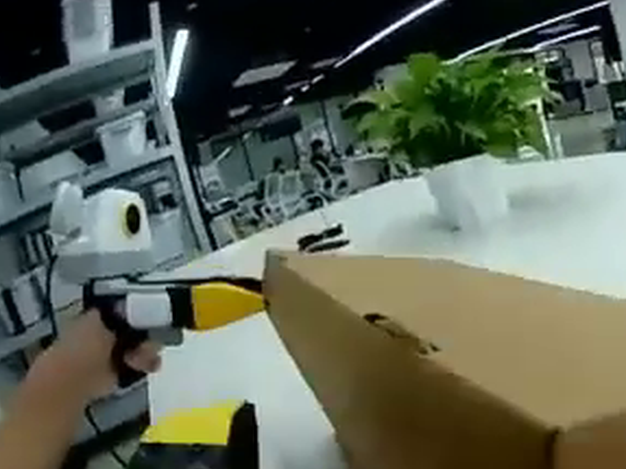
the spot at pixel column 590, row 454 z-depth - 6.0 cm
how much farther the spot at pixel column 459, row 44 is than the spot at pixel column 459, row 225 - 442.7 cm
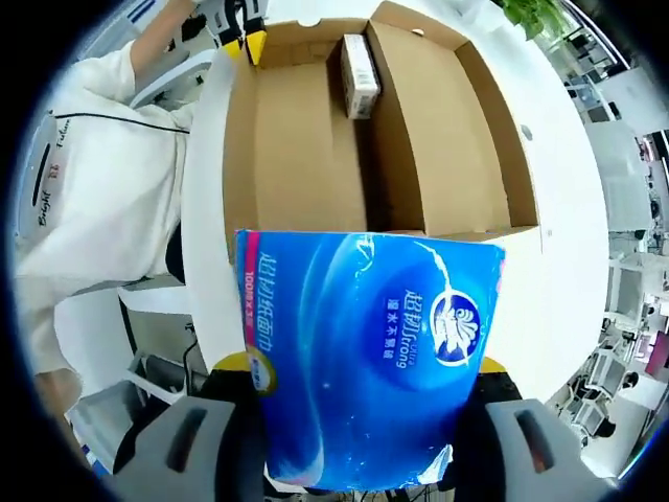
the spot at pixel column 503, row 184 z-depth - 21.4 cm
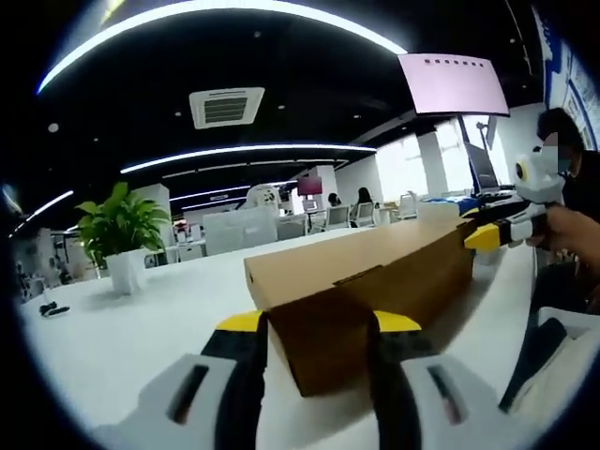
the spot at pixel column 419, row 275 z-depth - 15.3 cm
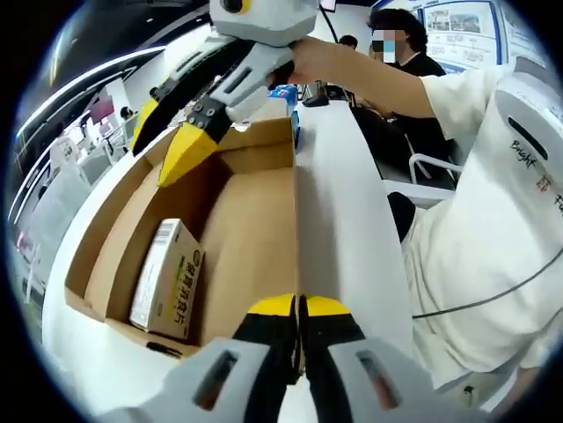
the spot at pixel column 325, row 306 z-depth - 8.8 cm
